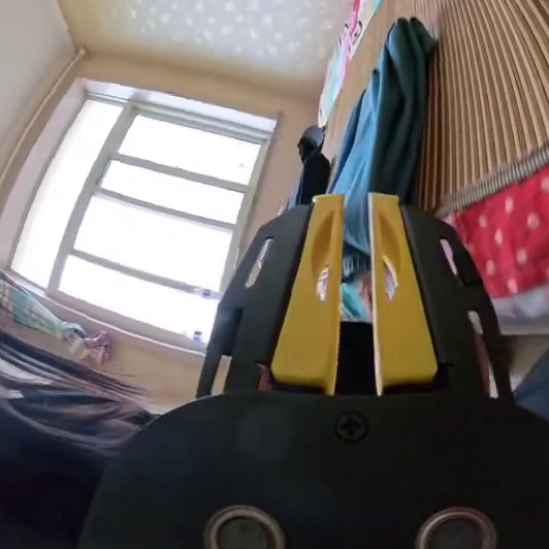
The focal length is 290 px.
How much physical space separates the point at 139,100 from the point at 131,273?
1490mm

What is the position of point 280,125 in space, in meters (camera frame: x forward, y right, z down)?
(2.024, 0.004, -1.107)

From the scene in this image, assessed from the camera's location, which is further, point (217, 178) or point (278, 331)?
point (217, 178)

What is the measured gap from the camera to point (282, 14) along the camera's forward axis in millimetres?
1351

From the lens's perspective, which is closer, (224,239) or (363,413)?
(363,413)

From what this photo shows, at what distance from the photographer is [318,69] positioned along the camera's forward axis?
1.715 meters

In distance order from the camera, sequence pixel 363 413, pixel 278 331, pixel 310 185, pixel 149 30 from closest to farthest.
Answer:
pixel 363 413, pixel 278 331, pixel 310 185, pixel 149 30

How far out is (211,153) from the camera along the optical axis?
223.4cm

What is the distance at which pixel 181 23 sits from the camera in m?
1.584

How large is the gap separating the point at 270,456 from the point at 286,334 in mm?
31

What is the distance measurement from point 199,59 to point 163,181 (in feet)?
3.317

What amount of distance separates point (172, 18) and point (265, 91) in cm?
94.8

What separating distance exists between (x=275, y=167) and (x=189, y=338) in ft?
4.290

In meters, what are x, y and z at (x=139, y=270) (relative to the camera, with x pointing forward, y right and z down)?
(2.076, -0.979, 0.009)

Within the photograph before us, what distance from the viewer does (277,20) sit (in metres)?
1.401

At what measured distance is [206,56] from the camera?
1.870m

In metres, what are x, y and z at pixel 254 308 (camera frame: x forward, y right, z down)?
(0.081, -0.006, 0.009)

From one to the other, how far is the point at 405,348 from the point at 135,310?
2.223 meters

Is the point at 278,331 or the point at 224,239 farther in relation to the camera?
the point at 224,239

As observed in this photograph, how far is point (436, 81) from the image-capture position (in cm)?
24.3

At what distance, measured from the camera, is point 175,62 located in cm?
200.5

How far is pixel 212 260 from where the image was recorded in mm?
2089

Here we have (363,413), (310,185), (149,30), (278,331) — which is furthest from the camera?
(149,30)
